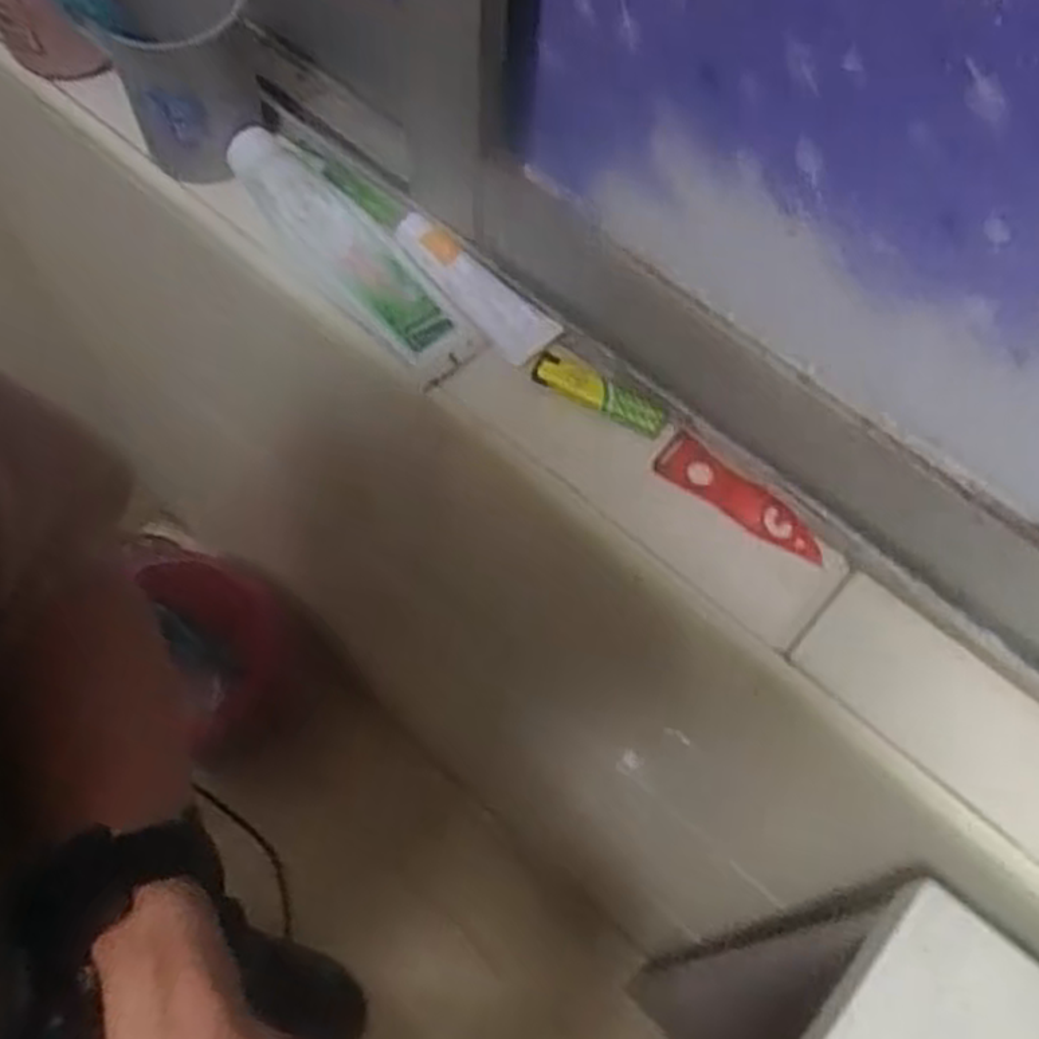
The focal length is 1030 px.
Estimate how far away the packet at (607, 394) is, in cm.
57.6
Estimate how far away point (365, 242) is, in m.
0.581
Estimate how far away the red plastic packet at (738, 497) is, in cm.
56.1
